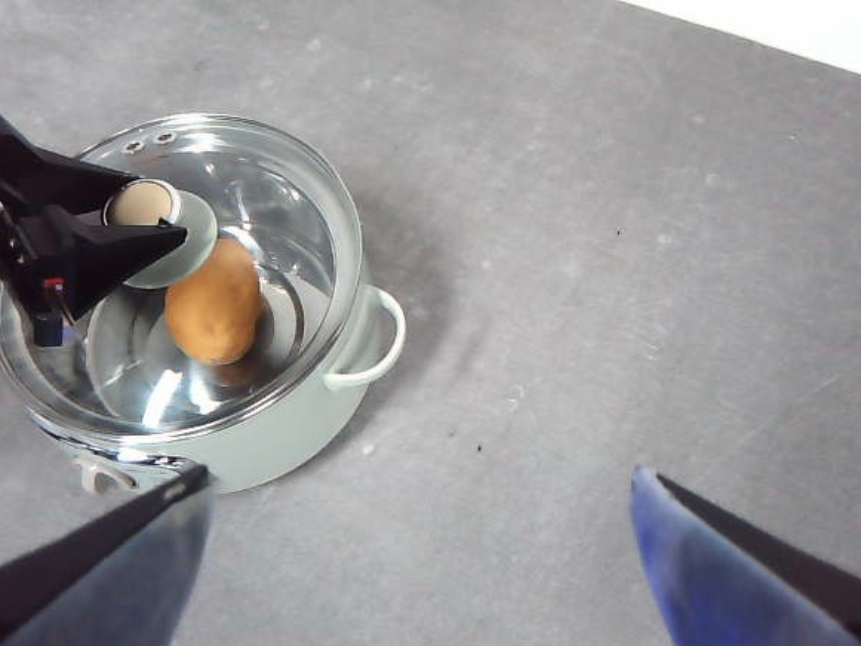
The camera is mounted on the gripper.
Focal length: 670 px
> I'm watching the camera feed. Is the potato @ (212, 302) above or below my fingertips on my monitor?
above
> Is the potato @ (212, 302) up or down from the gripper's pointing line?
down
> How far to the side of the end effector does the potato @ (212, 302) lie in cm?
14.1 to the left
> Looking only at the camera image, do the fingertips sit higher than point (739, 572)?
yes
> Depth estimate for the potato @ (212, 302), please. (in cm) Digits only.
45.0
